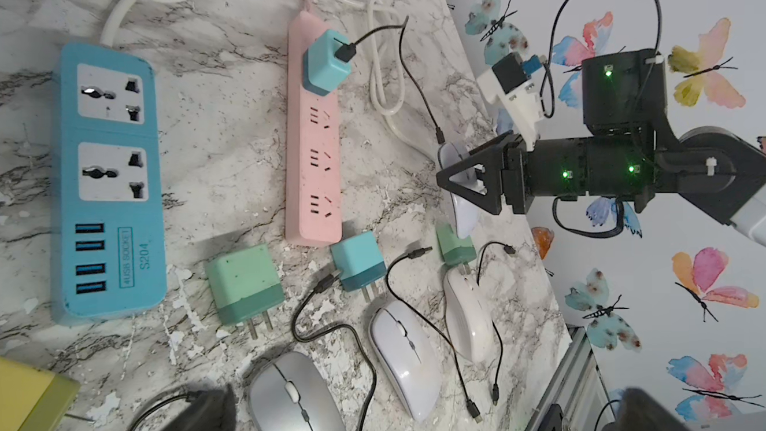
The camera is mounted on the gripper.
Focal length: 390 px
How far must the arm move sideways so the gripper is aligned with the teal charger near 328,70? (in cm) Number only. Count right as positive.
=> -8
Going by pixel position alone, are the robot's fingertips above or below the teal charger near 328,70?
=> below
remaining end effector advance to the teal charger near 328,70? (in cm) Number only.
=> 30
